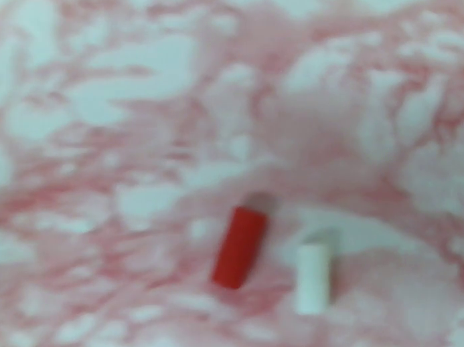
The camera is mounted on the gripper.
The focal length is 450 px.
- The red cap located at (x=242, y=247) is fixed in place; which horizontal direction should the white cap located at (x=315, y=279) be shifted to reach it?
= left
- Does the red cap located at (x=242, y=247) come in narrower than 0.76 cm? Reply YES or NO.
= NO
